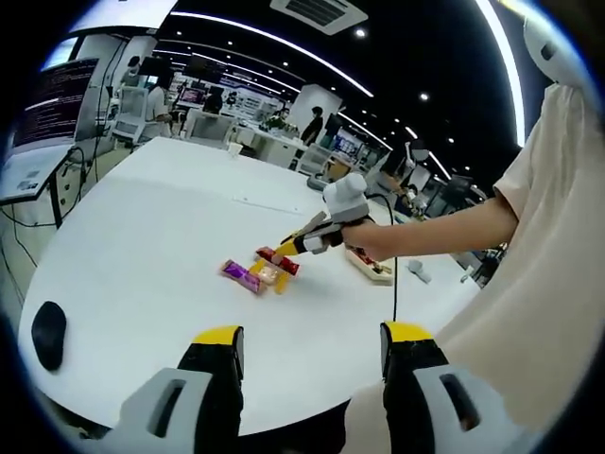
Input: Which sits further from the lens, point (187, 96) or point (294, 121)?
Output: point (294, 121)
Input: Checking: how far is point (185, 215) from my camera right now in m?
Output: 0.41 m
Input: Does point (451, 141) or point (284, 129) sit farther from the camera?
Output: point (451, 141)
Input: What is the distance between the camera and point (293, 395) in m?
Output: 0.20 m
